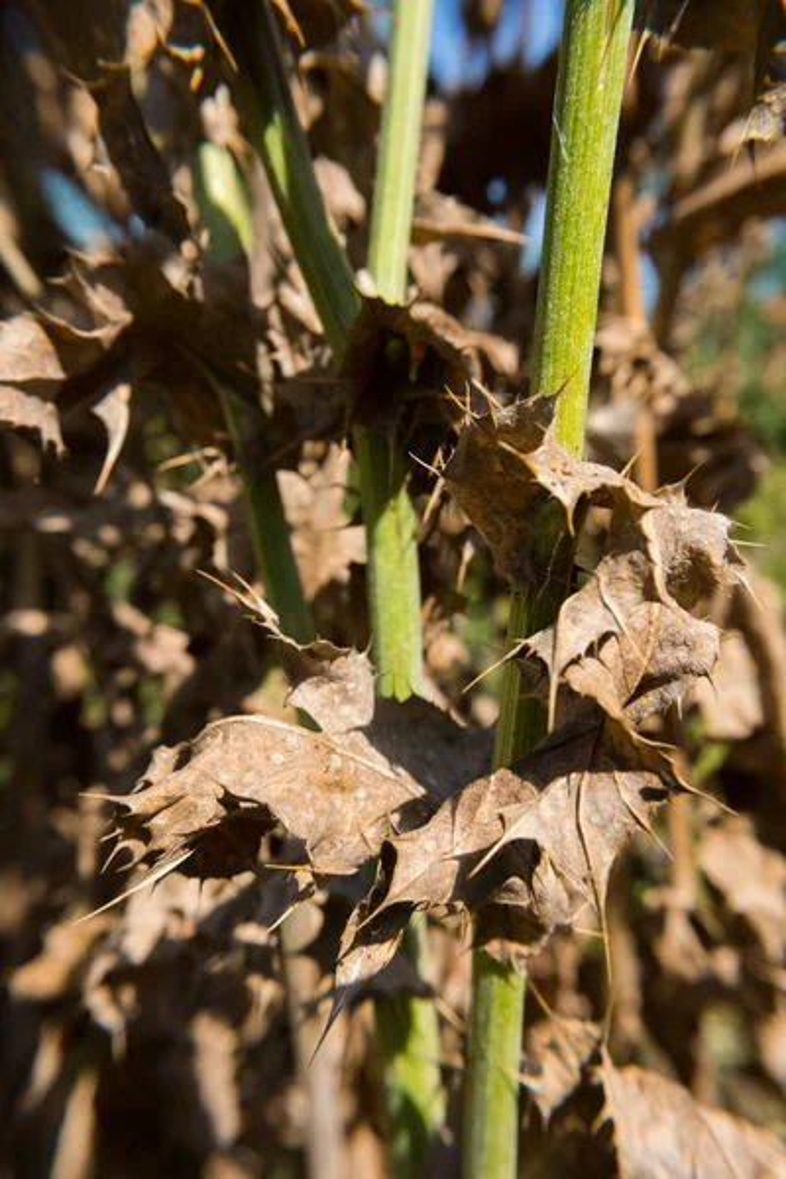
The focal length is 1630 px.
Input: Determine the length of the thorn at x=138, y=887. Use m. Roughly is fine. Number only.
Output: 0.03
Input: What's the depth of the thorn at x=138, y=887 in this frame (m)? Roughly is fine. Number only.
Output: 0.28
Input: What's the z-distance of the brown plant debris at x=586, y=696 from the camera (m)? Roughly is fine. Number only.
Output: 0.28
